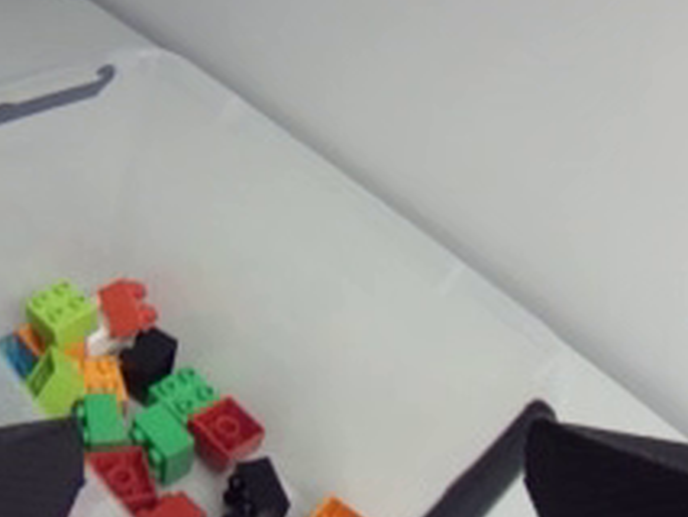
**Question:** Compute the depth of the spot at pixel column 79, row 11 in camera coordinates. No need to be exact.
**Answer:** 0.78 m.

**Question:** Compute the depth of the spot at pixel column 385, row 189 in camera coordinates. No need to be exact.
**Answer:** 0.66 m.

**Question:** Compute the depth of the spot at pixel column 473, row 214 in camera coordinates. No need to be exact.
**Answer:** 0.61 m.

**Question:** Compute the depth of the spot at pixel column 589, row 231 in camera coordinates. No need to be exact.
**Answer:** 0.55 m.

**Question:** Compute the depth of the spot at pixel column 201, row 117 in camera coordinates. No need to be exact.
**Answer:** 0.37 m.

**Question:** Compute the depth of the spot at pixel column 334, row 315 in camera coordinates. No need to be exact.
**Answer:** 0.35 m.

